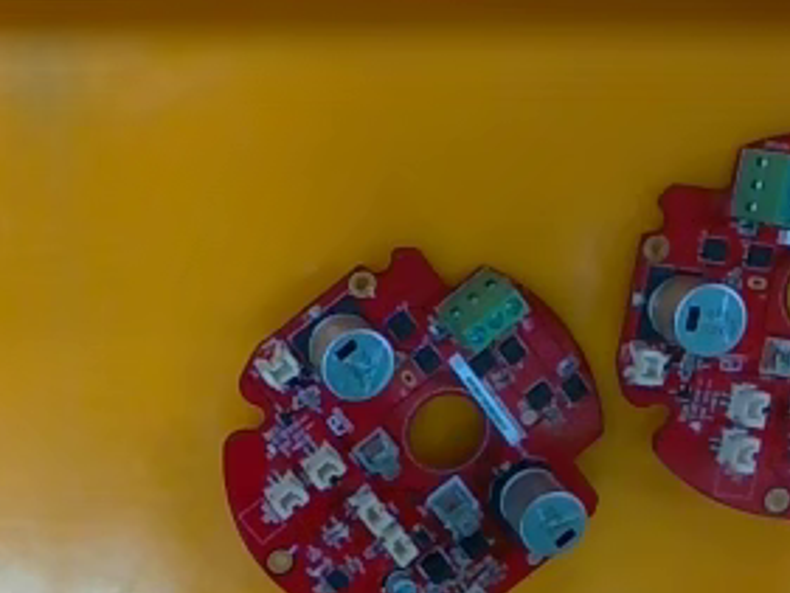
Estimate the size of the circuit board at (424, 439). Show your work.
True span ~ 8.9 cm
Edge pixels: (271, 572), (558, 324)
Apparent span = sqrt((558 - 271)**2 + (572 - 324)**2) = 379 px
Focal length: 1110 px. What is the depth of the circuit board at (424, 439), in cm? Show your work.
Depth = focal length * true span / apparent span = 1110 * 8.9 / 379 = 26.1 cm
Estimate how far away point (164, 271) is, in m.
0.254
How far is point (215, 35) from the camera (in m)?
0.238
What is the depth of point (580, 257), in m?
0.255
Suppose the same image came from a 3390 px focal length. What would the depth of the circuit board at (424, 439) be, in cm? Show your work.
Depth = focal length * true span / apparent span = 3390 * 8.9 / 379 = 79.6 cm
